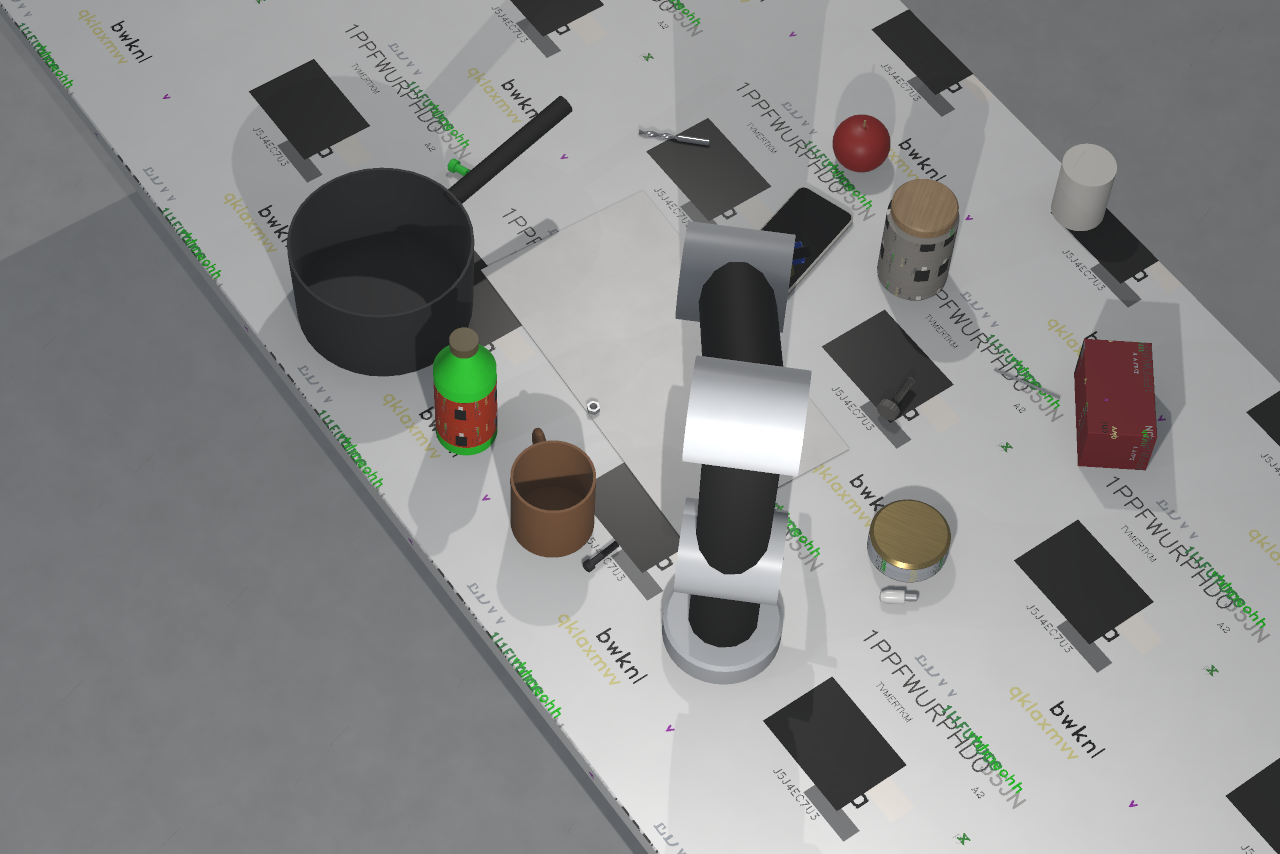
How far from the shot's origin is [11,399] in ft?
12.828

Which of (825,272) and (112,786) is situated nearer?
(825,272)

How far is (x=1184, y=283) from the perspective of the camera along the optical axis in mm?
4091

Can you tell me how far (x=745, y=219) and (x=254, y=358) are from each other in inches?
40.88

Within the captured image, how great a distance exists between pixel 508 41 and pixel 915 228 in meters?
0.590

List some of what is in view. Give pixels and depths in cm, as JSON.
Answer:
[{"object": "bottle", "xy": [465, 394], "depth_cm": 289.2}, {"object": "can", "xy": [908, 540], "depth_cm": 291.0}]

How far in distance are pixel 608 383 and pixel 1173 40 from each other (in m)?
1.656

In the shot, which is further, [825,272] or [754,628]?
[825,272]

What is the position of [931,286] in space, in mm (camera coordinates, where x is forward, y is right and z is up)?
(3099, 322, 155)

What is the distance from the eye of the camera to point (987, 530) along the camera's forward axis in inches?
116.59

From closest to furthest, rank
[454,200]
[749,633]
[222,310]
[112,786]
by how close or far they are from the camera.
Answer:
[749,633] < [454,200] < [112,786] < [222,310]

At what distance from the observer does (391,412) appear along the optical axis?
9.897ft

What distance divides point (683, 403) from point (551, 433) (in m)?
0.148

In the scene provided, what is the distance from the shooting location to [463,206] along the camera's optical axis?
119.19 inches

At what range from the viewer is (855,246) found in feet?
10.369

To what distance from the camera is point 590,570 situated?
2.909 m

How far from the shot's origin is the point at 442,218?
308.4 cm

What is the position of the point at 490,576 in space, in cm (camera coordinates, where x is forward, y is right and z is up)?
(291.0, -15.5, -15.5)
